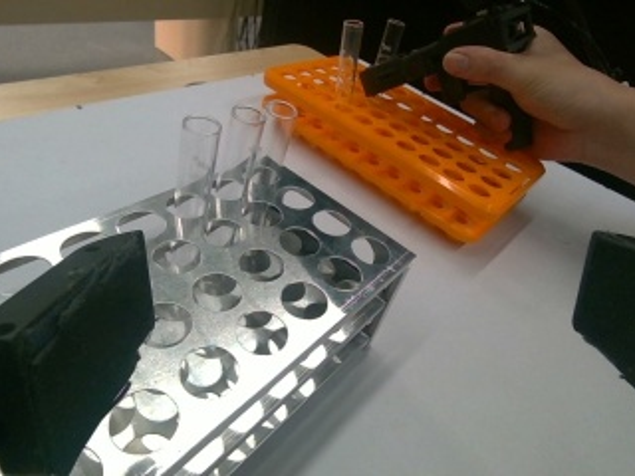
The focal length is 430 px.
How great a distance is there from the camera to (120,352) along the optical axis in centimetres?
7.5

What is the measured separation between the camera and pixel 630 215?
17.49 inches

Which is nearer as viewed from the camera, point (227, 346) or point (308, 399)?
point (227, 346)

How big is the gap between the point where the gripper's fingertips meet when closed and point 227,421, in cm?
6.7

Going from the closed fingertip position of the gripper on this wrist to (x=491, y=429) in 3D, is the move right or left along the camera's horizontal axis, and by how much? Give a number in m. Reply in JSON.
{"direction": "right", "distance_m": 0.082}

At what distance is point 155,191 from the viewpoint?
12.20 inches

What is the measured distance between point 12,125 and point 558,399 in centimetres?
42.5

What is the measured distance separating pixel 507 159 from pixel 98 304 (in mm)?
366

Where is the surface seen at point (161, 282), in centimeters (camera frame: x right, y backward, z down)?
(-5.7, -15.7, 1.6)

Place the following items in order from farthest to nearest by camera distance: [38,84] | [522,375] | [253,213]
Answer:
1. [38,84]
2. [522,375]
3. [253,213]

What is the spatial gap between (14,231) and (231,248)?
16.3cm

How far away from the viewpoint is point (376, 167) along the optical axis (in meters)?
0.360

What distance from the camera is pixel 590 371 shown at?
0.272 meters

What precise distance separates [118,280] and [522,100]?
0.339 meters

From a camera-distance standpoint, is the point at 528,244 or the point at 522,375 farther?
the point at 528,244

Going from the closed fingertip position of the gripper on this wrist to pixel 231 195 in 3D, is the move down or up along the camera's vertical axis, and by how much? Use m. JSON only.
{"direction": "up", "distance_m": 0.022}

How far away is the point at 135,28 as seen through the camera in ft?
7.481

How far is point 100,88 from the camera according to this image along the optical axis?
1.452ft

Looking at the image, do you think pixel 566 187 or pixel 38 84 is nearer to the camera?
pixel 38 84

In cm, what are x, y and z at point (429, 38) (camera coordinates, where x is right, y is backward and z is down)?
(30.3, -116.0, -53.9)

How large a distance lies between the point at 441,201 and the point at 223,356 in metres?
0.249

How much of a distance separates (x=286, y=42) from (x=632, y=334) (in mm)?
1522

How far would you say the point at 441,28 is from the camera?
44.43 inches

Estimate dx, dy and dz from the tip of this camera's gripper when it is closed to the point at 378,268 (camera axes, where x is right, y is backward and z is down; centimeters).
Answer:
(1.7, -8.0, 1.2)

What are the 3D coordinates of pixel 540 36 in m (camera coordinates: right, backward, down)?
(0.175, -0.335, -0.158)

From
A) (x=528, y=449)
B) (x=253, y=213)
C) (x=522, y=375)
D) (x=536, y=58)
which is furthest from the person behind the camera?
(x=536, y=58)

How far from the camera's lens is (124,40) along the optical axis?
7.007 feet
